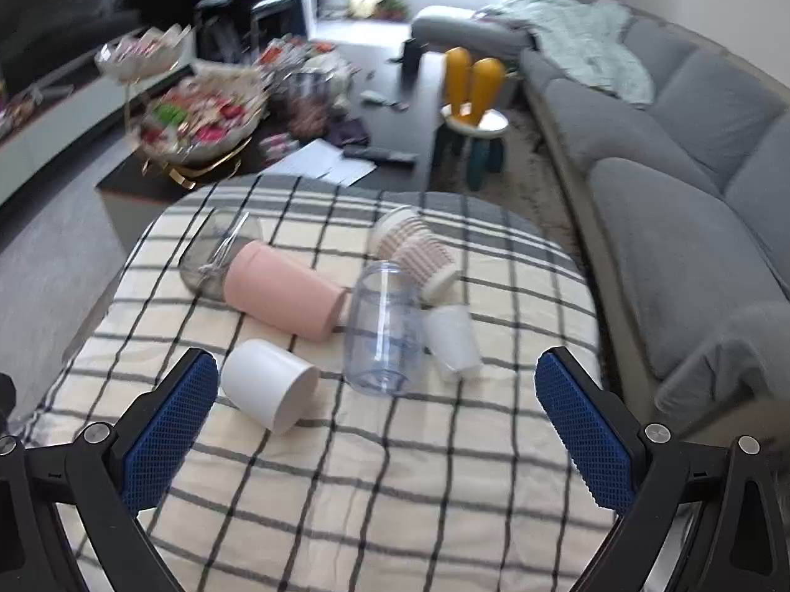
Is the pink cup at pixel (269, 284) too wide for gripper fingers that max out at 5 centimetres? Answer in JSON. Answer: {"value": true}
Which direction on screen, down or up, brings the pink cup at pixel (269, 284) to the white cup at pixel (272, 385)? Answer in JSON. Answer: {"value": "down"}
